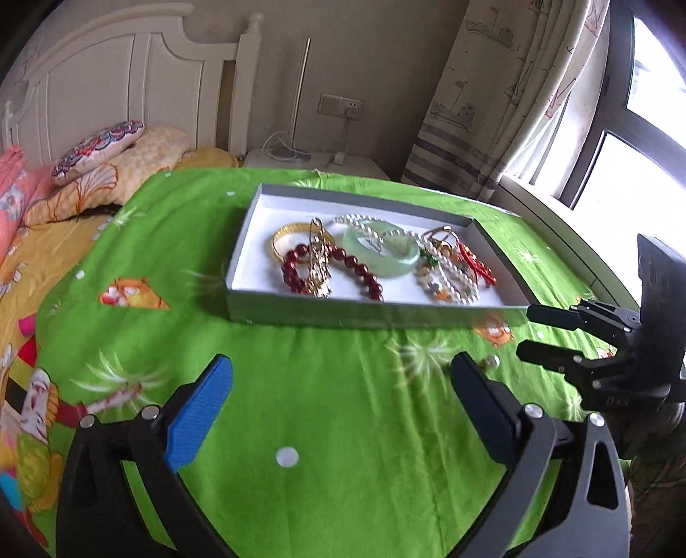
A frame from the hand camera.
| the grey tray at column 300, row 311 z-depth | 17.1 cm. |
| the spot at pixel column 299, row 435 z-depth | 12.9 cm. |
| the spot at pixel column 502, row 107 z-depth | 55.6 cm. |
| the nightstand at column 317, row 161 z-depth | 87.7 cm. |
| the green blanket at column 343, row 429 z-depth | 13.7 cm. |
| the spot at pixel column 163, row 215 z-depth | 24.6 cm. |
